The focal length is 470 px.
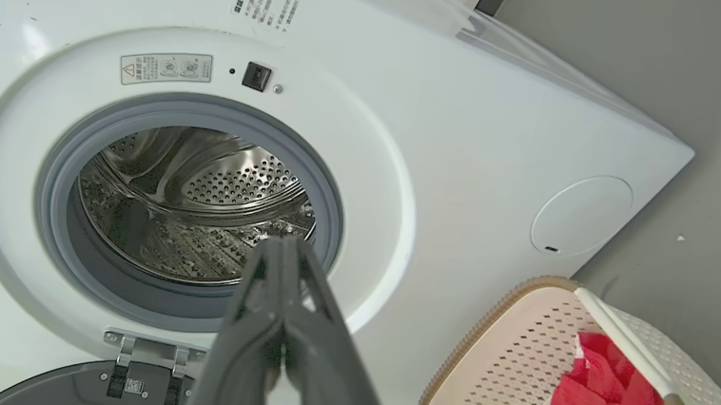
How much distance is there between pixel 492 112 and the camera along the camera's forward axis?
473mm

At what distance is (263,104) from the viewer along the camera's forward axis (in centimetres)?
44.3

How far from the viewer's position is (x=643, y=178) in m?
0.562

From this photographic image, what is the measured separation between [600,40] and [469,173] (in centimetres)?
40.7

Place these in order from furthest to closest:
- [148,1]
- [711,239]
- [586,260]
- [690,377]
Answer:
[586,260], [711,239], [690,377], [148,1]

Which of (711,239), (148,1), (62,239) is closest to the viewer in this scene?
(148,1)

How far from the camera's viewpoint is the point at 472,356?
0.589m

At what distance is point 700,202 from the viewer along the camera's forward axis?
0.569 metres

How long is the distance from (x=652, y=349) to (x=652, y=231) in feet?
0.709

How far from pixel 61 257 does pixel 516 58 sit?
1.752 ft

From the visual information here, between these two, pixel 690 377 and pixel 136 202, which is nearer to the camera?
pixel 690 377

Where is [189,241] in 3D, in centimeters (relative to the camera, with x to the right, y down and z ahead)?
(-34.5, 7.8, 90.6)

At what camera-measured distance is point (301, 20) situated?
386 mm

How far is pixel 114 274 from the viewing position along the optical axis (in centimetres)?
56.8

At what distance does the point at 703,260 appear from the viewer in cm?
54.6

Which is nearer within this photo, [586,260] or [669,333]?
[669,333]

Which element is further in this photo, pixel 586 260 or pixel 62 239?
pixel 586 260

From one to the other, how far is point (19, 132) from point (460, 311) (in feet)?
1.803

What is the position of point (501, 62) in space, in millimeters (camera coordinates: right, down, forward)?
(119, -122, 446)

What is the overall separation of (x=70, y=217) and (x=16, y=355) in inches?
9.23

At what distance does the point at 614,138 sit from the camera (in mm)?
522

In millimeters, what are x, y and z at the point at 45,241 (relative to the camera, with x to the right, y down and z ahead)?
(-363, 43, 488)

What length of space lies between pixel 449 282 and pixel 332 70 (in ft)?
1.019
